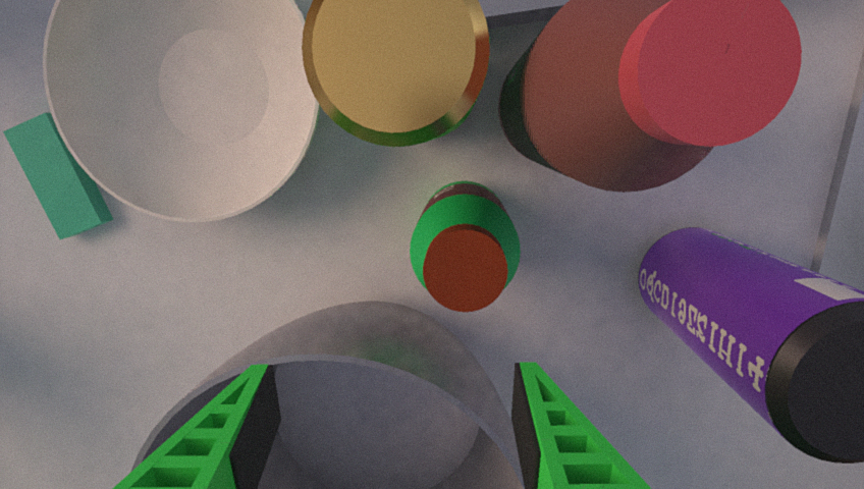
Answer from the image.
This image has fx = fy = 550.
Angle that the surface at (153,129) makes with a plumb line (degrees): 63
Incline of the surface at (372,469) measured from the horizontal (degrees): 0
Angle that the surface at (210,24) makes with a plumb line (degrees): 66
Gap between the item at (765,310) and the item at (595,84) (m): 0.06
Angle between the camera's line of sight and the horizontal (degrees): 78
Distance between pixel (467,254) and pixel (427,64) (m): 0.07
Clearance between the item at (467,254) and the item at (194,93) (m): 0.06
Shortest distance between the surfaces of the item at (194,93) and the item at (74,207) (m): 0.03
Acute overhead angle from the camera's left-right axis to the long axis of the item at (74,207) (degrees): 68
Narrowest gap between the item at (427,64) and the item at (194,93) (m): 0.02
